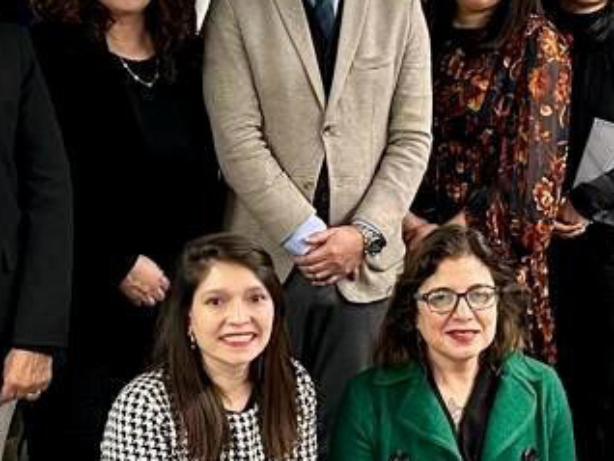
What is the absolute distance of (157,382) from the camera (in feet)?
7.46

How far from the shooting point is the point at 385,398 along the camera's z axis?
94.7 inches

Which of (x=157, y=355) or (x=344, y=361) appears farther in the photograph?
(x=344, y=361)

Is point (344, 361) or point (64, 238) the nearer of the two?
point (64, 238)

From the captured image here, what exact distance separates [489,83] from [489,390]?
76cm

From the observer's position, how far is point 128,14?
256 centimetres

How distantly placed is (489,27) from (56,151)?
1078 millimetres

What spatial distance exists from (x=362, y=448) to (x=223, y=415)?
29 cm

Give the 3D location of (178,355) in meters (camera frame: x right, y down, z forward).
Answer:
(-0.22, 0.21, 2.27)

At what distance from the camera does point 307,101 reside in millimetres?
2687

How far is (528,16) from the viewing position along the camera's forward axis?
9.53 feet

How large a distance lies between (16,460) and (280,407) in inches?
54.3

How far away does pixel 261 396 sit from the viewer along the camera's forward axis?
2320mm

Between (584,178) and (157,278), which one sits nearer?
(157,278)

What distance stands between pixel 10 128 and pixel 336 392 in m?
0.92

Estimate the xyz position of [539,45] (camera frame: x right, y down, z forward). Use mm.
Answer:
(491, -392, 2862)

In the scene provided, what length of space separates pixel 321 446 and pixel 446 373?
47 centimetres

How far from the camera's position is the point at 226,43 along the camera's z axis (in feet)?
8.73

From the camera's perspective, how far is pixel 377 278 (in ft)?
8.95

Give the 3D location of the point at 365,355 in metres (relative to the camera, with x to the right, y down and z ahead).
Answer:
(0.12, 0.26, 2.78)

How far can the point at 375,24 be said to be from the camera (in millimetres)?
2732
